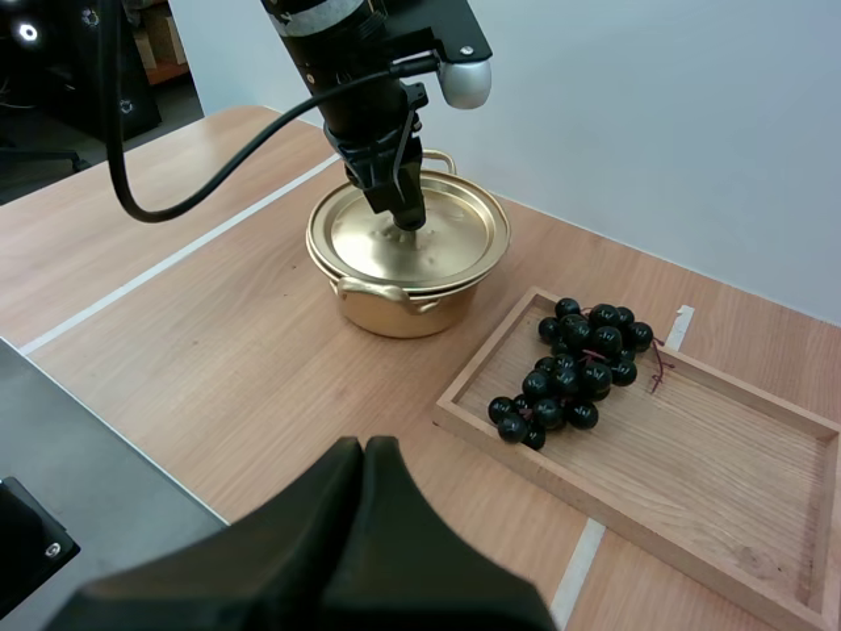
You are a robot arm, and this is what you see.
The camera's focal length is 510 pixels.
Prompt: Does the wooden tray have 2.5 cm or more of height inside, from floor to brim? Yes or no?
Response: no

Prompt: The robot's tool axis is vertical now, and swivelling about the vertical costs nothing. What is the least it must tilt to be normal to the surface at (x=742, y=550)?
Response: roughly 0 deg

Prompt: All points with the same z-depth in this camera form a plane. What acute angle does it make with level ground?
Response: roughly 44 deg

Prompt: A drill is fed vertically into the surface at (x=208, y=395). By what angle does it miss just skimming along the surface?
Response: roughly 90 deg

